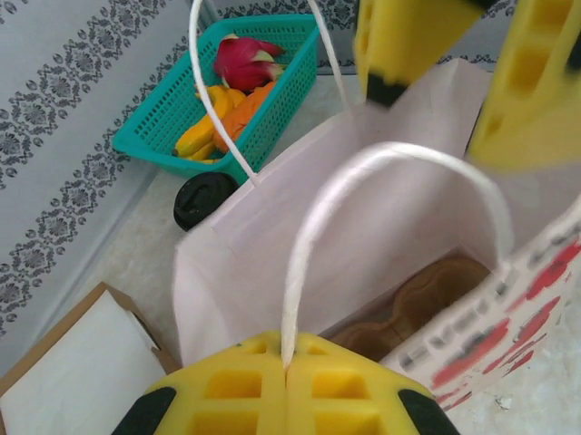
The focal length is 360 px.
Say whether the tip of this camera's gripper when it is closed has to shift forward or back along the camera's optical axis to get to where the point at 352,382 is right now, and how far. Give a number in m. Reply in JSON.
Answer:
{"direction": "back", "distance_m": 0.022}

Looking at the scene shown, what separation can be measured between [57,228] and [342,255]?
19.75 inches

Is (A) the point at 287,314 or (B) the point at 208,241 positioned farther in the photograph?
(B) the point at 208,241

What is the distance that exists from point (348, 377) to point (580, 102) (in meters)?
0.076

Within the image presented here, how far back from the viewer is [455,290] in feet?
1.155

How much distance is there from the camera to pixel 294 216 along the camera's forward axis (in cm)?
25.0

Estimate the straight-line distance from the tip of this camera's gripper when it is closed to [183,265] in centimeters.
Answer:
12.6

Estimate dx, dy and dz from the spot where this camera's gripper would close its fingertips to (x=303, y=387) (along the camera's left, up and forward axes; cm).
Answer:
(-0.3, 0.4, -2.8)

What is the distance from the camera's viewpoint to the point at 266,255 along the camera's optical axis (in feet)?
0.847

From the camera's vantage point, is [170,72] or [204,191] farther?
[170,72]

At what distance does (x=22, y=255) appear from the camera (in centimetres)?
54.2

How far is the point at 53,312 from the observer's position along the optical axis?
0.590m

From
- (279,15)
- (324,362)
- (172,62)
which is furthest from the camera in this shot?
(172,62)

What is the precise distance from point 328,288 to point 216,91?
1.539 ft

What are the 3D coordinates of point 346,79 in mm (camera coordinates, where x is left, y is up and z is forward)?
(-113, 259, 651)

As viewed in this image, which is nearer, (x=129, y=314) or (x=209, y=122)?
(x=129, y=314)

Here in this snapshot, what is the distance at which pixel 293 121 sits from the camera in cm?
63.5

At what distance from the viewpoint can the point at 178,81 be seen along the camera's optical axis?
2.213 ft

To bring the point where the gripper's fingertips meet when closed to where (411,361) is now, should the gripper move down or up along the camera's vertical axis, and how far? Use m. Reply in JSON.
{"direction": "down", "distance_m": 0.022}

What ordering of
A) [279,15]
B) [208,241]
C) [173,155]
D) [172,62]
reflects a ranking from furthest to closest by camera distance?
[172,62] → [279,15] → [173,155] → [208,241]

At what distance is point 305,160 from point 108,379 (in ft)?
1.266

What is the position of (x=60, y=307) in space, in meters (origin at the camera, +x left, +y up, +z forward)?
(0.376, -0.146, 0.593)

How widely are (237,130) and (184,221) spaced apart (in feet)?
0.621

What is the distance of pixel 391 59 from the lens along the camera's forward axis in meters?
0.161

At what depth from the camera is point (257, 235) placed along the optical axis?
246 millimetres

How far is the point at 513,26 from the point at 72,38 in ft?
2.144

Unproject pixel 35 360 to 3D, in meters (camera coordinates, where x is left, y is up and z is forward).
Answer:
(0.341, -0.192, 0.484)
